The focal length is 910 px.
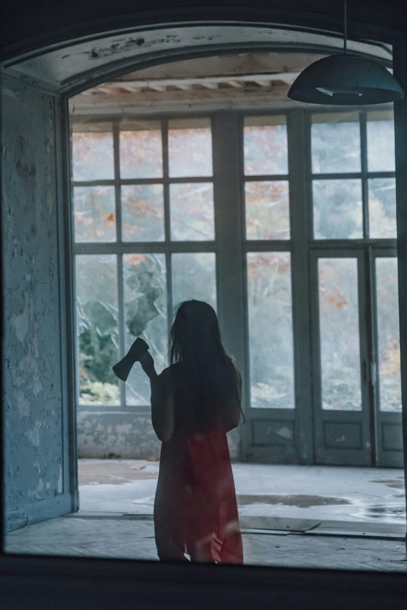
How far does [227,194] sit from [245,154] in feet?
1.72

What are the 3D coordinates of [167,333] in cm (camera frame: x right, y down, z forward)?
(-11, 9, 272)

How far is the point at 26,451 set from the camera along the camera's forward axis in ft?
22.7

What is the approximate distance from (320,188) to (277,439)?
2857 mm

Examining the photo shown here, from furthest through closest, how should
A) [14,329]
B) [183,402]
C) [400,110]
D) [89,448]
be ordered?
[89,448]
[14,329]
[400,110]
[183,402]

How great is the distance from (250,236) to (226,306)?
0.89m

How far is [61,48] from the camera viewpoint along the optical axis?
6.27 meters

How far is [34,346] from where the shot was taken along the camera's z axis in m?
6.96

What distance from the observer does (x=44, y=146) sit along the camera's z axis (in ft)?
23.1

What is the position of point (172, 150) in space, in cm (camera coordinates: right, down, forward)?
(-35, -179, 1047)

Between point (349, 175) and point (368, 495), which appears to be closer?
point (368, 495)

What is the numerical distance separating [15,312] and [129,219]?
332cm

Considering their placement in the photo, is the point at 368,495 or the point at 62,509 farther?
the point at 368,495

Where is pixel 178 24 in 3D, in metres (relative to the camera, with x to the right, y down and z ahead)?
(-0.17, -1.86, 6.04)

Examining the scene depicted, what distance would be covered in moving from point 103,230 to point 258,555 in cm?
869

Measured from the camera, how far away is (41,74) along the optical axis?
690 cm

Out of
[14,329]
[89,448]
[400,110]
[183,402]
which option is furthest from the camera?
[89,448]

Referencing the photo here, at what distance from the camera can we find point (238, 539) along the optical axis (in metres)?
2.26

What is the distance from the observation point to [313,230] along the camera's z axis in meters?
10.1

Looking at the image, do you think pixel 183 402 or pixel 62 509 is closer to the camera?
pixel 183 402

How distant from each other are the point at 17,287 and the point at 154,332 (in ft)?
5.93

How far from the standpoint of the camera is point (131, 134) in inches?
367

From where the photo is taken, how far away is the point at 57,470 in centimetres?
698
